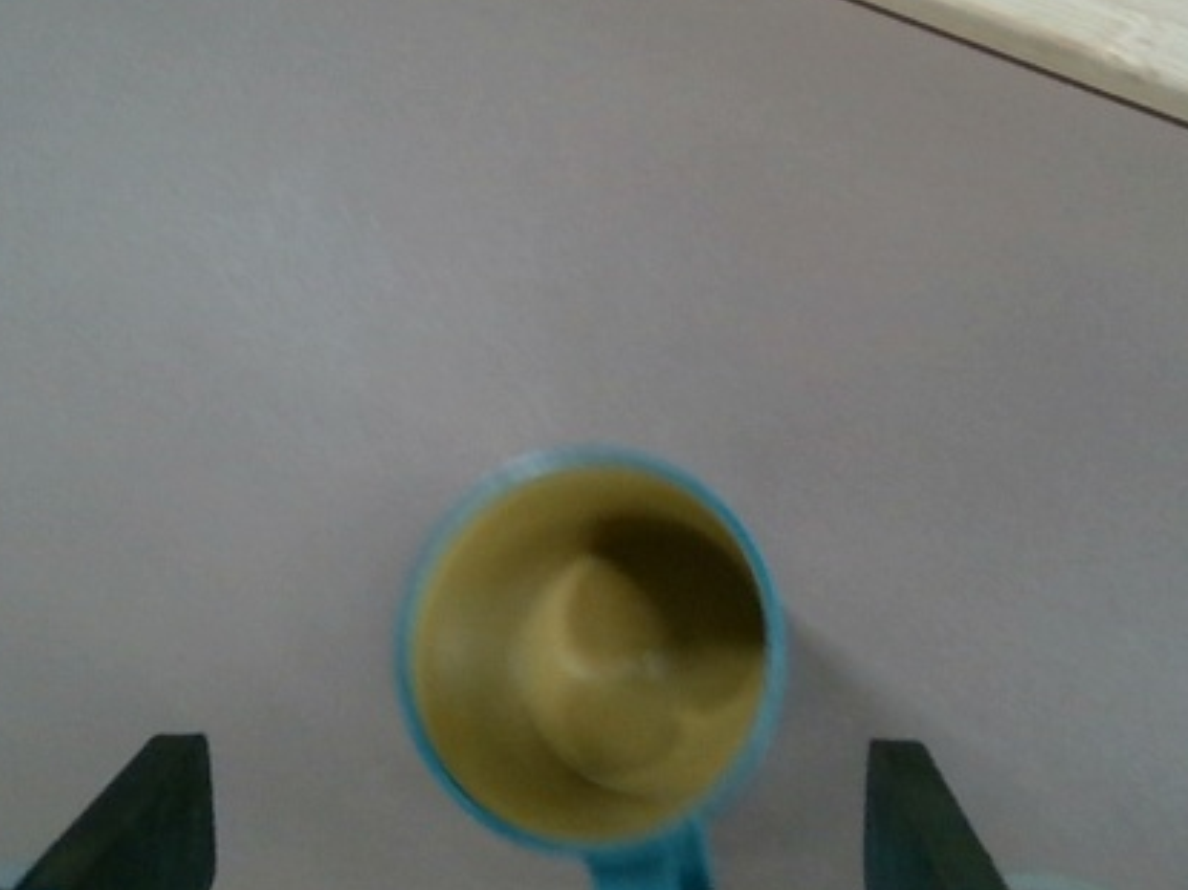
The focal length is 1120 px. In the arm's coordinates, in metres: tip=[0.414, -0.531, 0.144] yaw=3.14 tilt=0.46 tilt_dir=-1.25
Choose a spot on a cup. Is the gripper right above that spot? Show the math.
Cup: at (589, 641)
Spot straight below the gripper: (663, 790)
Error right in the image ≈ -0.019 m
Error up in the image ≈ 0.040 m
Image right, in the arm's axes = (cos(yaw), sin(yaw)) = (cos(3.14), sin(3.14)) = (-1.000, 0.002)
Image up, in the arm's axes = (-sin(yaw), cos(yaw)) = (-0.002, -1.000)
Move = error right × image right + error up × image up = -0.019 × (-1.000, 0.002) + 0.040 × (-0.002, -1.000) = (0.019, -0.040) m
Target = tip + move = (0.414, -0.531) + (0.019, -0.040) = (0.433, -0.571) m
Distance to move = √(0.019² + (-0.040)²) = 0.044 m
Lined up (within 0.02 m)? 0.044 ≥ 0.02, so no
